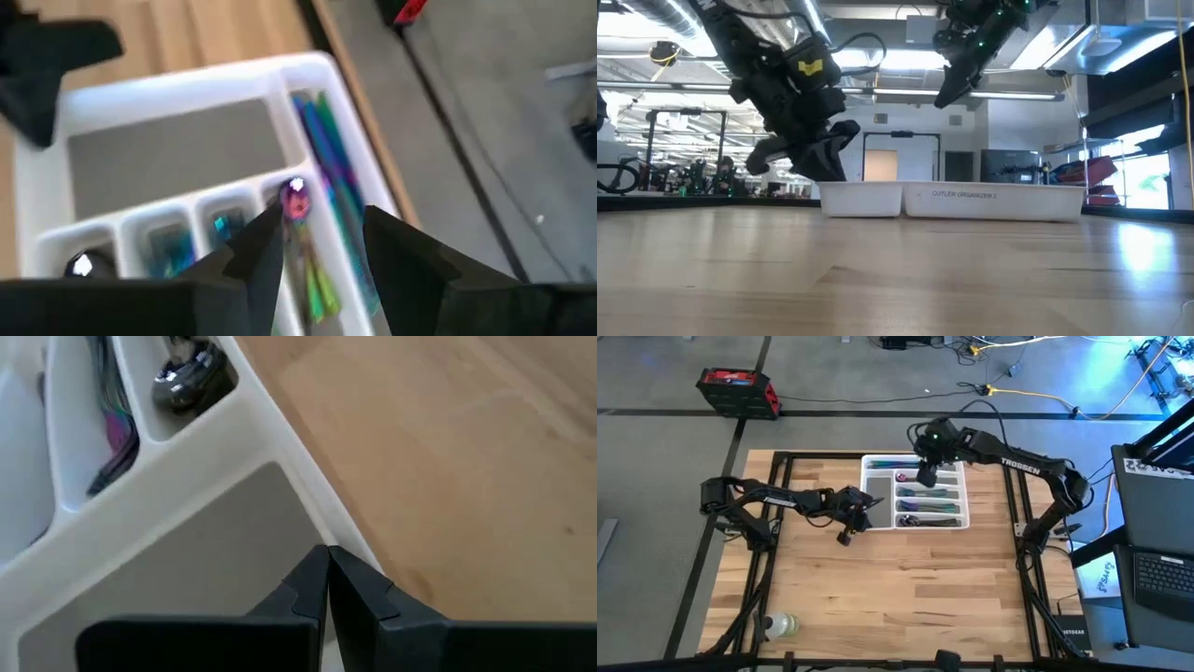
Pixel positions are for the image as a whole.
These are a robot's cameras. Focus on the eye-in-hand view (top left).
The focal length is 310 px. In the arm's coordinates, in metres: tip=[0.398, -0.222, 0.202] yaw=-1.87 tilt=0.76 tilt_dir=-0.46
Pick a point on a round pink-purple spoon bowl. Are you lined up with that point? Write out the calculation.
Round pink-purple spoon bowl: pixel (296, 197)
Spot straight below the gripper: (275, 265)
Error right in the image ≈ 0.017 m
Error up in the image ≈ 0.064 m
Image right, in the arm's axes = (cos(yaw), sin(yaw)) = (cos(-1.87), sin(-1.87)) = (-0.295, -0.956)
Image up, in the arm's axes = (-sin(yaw), cos(yaw)) = (0.956, -0.295)
Move = error right × image right + error up × image up = 0.017 × (-0.295, -0.956) + 0.064 × (0.956, -0.295) = (0.056, -0.035) m
Target = tip + move = (0.398, -0.222) + (0.056, -0.035) = (0.454, -0.257) m
Distance to move = √(0.056² + (-0.035)²) = 0.066 m
Lined up (within 0.02 m)? 0.066 ≥ 0.02, so no
